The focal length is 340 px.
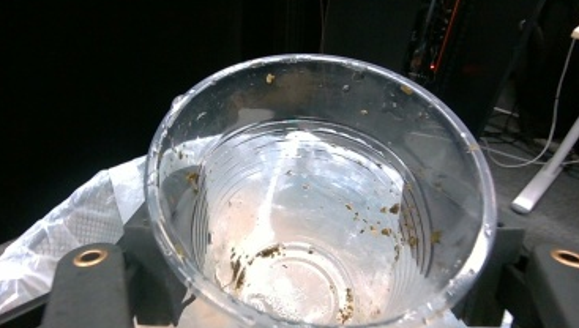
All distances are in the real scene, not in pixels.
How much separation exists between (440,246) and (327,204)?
0.185 ft

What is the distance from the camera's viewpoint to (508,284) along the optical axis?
73mm

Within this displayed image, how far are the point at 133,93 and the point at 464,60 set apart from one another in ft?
4.90

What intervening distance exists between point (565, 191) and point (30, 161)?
6.933 feet

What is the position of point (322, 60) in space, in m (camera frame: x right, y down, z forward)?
(0.009, -0.029, 0.097)

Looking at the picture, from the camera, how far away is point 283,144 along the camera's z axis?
0.403 feet

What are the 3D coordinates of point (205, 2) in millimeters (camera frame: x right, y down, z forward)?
(-283, -547, 1145)

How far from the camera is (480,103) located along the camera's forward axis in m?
1.52

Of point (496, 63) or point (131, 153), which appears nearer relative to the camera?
point (131, 153)

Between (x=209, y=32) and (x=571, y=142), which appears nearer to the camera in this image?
(x=209, y=32)

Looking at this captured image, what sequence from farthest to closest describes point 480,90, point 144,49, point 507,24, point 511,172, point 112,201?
1. point 511,172
2. point 480,90
3. point 507,24
4. point 144,49
5. point 112,201

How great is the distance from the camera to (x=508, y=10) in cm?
132.5

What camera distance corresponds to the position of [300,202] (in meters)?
0.14

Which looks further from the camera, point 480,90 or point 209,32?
point 480,90

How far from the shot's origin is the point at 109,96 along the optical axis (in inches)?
40.52

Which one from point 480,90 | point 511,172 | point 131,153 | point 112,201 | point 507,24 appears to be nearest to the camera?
point 112,201

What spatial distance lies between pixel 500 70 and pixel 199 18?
115.9 cm

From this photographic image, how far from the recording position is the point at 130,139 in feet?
3.76

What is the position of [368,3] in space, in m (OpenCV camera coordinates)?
(0.312, -0.637, 1.375)

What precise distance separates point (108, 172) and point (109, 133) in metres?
0.99

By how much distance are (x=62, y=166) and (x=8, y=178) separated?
136mm

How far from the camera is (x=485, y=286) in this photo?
0.08m

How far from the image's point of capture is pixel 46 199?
1.02 meters
